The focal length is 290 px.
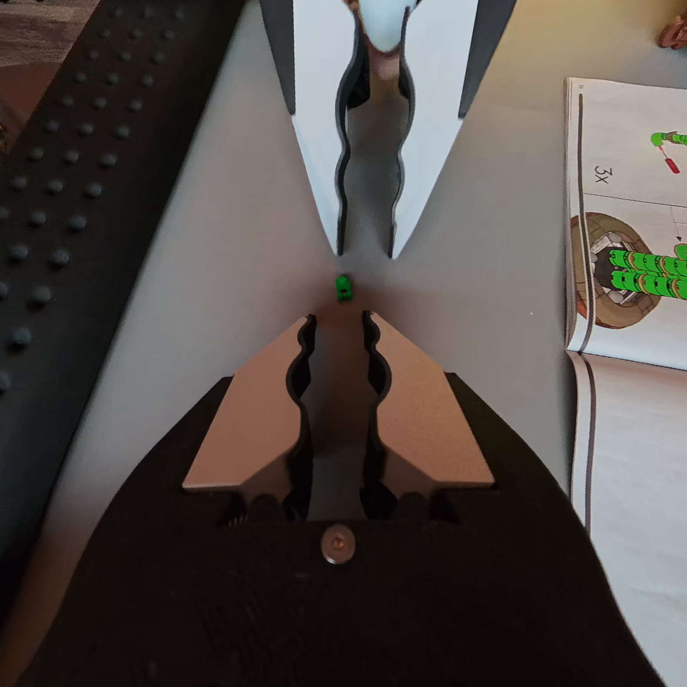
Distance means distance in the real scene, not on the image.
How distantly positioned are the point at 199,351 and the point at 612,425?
8.00 inches

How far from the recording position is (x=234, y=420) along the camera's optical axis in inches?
3.11

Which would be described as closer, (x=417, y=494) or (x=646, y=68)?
(x=417, y=494)

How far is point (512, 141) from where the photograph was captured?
0.185m

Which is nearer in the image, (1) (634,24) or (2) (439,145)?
(2) (439,145)

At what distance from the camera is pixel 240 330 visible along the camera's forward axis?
0.156 metres

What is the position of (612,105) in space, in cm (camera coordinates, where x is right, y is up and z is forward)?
(17.6, 15.6, 18.9)

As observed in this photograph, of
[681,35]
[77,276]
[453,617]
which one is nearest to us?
[453,617]

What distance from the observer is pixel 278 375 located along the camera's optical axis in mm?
95

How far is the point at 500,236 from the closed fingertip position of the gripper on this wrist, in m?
0.105

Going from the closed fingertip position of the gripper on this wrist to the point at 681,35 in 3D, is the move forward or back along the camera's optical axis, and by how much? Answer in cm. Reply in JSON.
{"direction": "forward", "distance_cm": 4.0}

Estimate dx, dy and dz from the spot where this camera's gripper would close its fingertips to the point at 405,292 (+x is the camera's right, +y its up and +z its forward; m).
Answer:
(0.036, 0.015, 0.006)

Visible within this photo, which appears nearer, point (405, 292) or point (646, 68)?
point (405, 292)

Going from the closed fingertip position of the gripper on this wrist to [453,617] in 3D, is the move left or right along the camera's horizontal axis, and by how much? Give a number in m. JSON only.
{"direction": "right", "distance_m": 0.018}

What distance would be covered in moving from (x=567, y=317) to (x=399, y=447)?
0.450 feet

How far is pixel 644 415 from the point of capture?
132mm

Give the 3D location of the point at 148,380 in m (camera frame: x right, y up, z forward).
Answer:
(-0.101, -0.019, 0.150)

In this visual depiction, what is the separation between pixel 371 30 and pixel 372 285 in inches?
4.63

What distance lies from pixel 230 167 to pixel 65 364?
0.147 metres

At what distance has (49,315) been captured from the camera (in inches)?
5.47

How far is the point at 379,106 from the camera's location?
19.8 cm

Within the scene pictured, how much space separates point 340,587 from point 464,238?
0.172 metres

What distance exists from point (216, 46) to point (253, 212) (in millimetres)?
145

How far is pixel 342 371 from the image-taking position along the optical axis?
14.8 cm

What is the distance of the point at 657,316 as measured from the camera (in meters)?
0.143

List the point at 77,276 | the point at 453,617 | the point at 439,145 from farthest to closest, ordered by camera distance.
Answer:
the point at 77,276
the point at 439,145
the point at 453,617

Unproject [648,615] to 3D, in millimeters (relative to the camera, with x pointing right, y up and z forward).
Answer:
(121, -108, 115)
